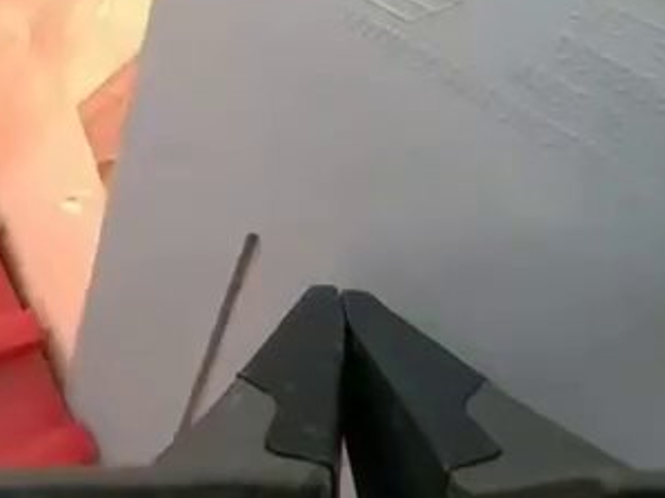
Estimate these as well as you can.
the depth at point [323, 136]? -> 0.108 metres
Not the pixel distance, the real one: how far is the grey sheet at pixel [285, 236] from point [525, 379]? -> 0.042 metres
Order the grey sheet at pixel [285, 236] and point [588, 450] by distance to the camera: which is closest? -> point [588, 450]
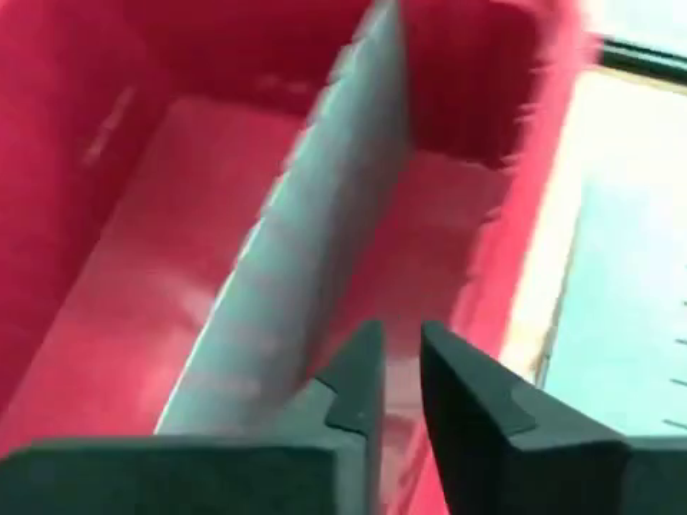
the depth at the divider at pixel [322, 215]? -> 0.303 metres
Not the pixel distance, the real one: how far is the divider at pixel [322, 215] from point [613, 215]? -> 0.271 metres
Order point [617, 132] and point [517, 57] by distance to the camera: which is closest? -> point [517, 57]
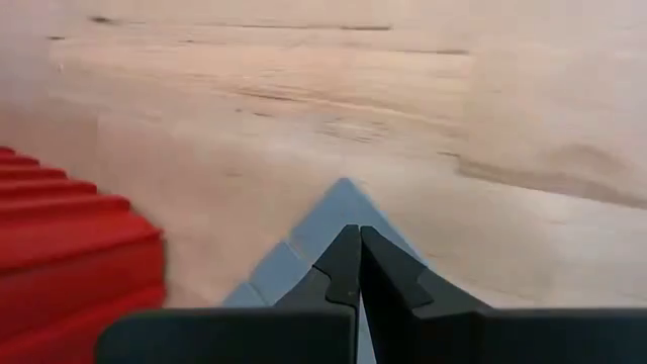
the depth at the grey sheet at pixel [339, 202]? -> 0.140 metres
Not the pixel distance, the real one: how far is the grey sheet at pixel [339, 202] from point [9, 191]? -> 0.166 metres
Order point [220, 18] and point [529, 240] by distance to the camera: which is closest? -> point [529, 240]
